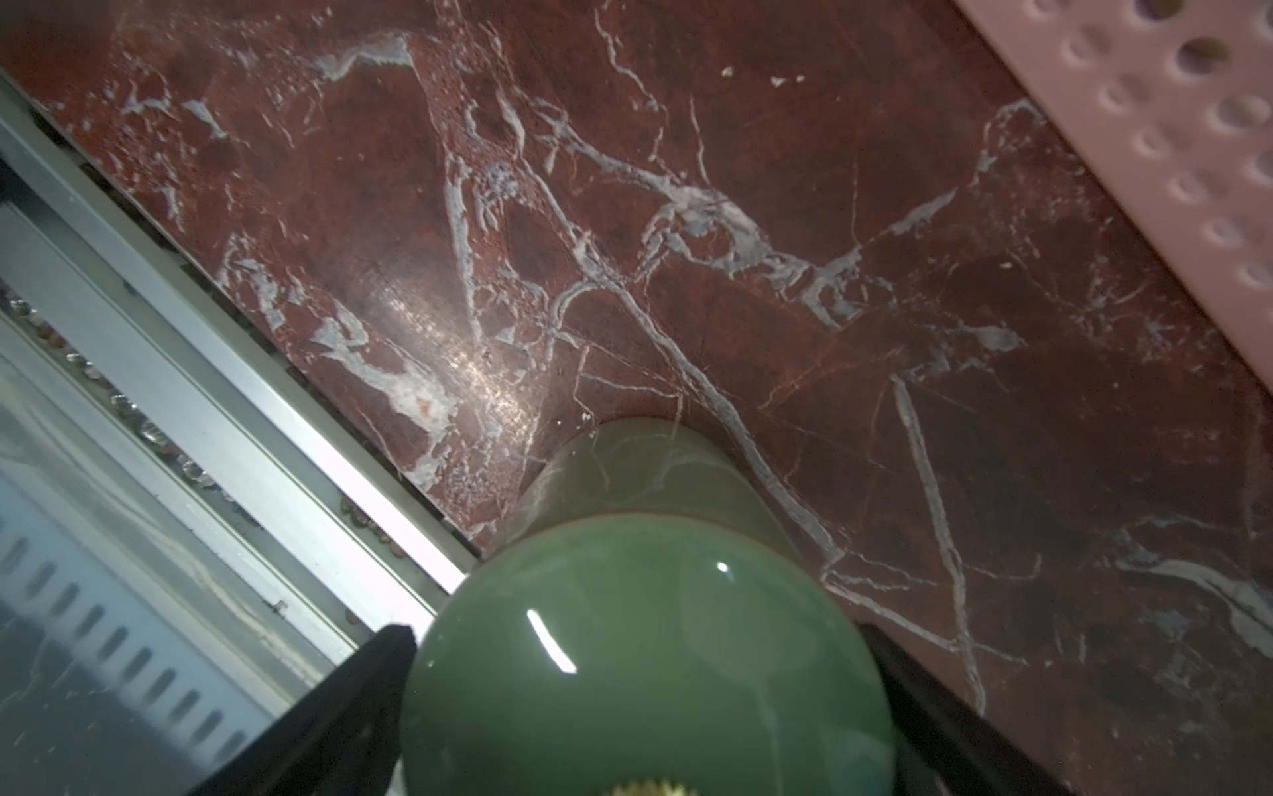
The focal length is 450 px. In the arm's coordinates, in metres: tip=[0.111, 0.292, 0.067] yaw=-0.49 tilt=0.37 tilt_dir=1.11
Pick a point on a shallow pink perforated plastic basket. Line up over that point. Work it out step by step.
Shallow pink perforated plastic basket: at (1147, 75)
Where the gripper would land: (628, 647)
Error right in the picture ~ 0.119 m
Error up in the picture ~ 0.118 m
Picture right, in the arm's axes = (cos(yaw), sin(yaw)) = (cos(-0.49), sin(-0.49)) = (0.882, -0.471)
Picture up, in the arm's axes = (-sin(yaw), cos(yaw)) = (0.471, 0.882)
Move = error right * picture right + error up * picture up = 0.119 * (0.882, -0.471) + 0.118 * (0.471, 0.882) = (0.161, 0.048) m
Target = tip + move = (0.111, 0.292) + (0.161, 0.048) = (0.272, 0.340) m
Length of the move = sqrt(0.161**2 + 0.048**2) = 0.168 m
Lined up before moving (within 0.02 m)? 0.168 >= 0.02, so no
